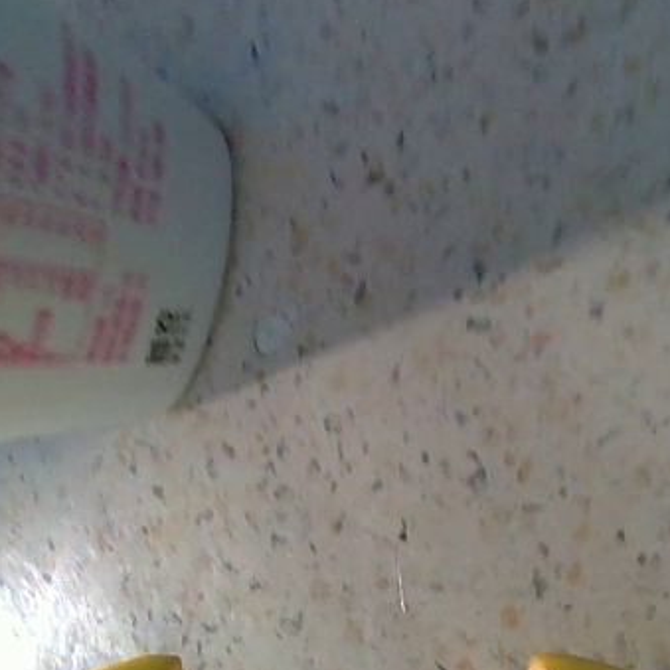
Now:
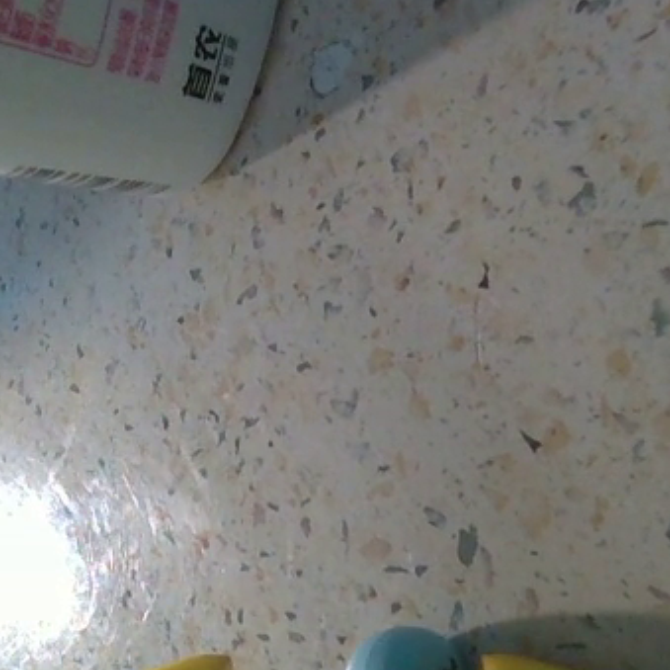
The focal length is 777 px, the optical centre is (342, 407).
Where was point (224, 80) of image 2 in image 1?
[180, 343]
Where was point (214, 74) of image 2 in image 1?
[172, 342]
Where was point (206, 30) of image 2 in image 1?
[165, 312]
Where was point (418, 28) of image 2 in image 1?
[342, 315]
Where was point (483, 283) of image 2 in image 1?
[402, 536]
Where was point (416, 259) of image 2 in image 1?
[347, 508]
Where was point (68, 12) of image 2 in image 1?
[52, 330]
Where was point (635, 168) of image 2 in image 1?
[515, 461]
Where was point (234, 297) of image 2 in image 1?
[192, 517]
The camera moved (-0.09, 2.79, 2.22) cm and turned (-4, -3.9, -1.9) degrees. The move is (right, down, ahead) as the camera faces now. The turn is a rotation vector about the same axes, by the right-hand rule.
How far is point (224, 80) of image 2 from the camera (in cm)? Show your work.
Same point in image 1: (180, 343)
Lens distortion: small
Without the rotation = (180, 343) rotated by (4, 3.9, 1.9) degrees = (236, 285)
Parallax in y = 285 − 80 = 205 px
Pixels from centre = 285 − 407 = -122 px
Depth = (focal length × move down − pixels from centre × move ahead) ÷ parallax = (777 × 2.79 − (-122) × 2.22) ÷ 205 = (2167.83 − (-270.84)) ÷ 205 = 2438.67 ÷ 205 = 11.9 cm
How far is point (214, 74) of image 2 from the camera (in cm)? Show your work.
Same point in image 1: (172, 342)
Lens distortion: small
Without the rotation = (172, 342) rotated by (4, 3.9, 1.9) degrees = (229, 283)
Parallax in y = 283 − 74 = 209 px
Pixels from centre = 283 − 407 = -124 px
Depth = (focal length × move down − pixels from centre × move ahead) ÷ parallax = (777 × 2.79 − (-124) × 2.22) ÷ 209 = (2167.83 − (-275.28)) ÷ 209 = 2443.11 ÷ 209 = 11.7 cm
